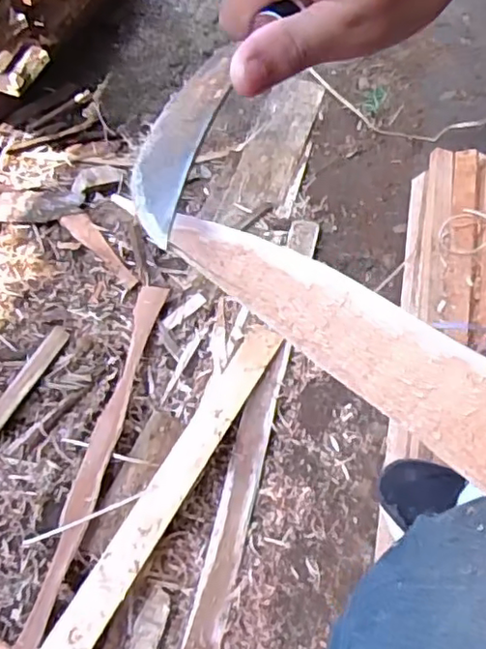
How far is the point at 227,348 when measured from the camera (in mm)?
1019

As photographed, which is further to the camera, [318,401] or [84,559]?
[318,401]

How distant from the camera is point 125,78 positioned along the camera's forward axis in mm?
1179

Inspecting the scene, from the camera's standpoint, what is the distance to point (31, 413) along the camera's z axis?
94.4cm

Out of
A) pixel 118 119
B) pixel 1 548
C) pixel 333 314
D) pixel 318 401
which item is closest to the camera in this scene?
pixel 333 314

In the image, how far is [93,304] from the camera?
1.022 meters

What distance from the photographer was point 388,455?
81.0 cm

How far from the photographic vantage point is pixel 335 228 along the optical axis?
1.102m

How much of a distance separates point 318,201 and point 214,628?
2.350ft

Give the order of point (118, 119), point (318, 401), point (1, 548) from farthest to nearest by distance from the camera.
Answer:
1. point (118, 119)
2. point (318, 401)
3. point (1, 548)

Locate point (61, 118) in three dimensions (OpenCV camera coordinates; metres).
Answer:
(-0.339, -0.384, 1.131)

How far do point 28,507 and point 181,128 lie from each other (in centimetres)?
80.7

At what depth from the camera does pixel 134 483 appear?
35.61 inches

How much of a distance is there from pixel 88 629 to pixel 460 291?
2.098 ft

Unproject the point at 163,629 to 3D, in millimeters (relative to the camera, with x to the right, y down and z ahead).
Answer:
(-108, 413, 852)

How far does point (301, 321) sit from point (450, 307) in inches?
26.09

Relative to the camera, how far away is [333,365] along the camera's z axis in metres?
0.196

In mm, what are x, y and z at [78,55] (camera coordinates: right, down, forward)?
(-321, -524, 1179)

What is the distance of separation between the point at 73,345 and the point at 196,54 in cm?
63.5

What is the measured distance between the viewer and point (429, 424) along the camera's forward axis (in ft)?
0.631

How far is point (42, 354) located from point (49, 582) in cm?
32.5

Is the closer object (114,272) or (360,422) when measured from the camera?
(360,422)

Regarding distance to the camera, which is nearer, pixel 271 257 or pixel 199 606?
pixel 271 257
